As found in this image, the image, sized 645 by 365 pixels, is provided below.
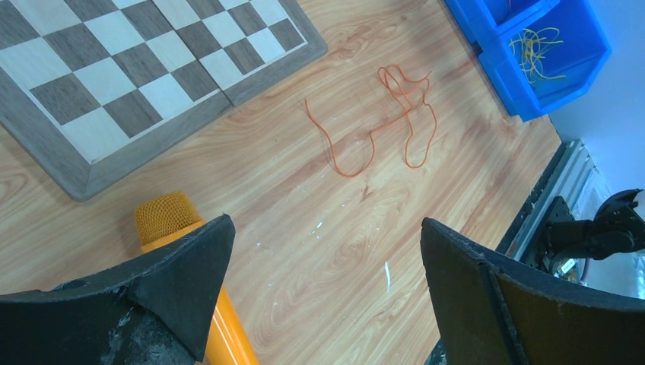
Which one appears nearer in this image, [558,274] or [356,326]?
[356,326]

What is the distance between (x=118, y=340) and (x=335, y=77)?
379mm

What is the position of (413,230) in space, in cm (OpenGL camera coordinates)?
(10.9, -5.7, -42.0)

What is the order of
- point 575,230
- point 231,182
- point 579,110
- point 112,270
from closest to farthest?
point 112,270 → point 231,182 → point 575,230 → point 579,110

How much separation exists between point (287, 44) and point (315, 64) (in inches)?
2.10

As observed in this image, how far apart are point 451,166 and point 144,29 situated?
1.348 ft

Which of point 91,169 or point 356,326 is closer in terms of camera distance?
point 91,169

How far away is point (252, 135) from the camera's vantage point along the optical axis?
33.4 cm

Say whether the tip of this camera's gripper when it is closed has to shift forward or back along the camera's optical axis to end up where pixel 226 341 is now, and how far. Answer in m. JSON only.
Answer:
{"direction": "forward", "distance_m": 0.104}

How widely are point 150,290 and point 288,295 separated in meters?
0.25

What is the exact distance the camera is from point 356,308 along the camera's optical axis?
0.35 m

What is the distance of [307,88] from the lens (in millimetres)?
380

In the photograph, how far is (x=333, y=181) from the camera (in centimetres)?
37.3

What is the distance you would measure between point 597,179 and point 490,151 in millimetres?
386

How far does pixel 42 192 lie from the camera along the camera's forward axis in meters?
0.24

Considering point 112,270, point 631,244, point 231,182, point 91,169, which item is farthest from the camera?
point 631,244

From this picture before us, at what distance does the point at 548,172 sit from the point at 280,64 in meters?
0.58

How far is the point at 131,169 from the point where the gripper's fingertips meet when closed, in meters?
0.18

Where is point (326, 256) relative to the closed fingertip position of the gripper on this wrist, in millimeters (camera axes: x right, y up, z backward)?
(0, -58, -200)

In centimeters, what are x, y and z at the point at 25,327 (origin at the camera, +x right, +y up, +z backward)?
(-4.5, -2.1, -4.8)

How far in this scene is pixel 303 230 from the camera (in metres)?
0.34

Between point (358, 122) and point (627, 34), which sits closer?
point (358, 122)

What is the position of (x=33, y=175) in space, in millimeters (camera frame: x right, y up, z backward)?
(-216, 8, -238)

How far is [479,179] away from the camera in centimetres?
51.4

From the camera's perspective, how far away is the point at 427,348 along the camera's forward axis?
0.39m

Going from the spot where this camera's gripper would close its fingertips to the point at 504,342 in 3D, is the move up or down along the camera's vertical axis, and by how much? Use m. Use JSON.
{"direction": "down", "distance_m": 0.021}

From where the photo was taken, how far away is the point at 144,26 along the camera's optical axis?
275mm
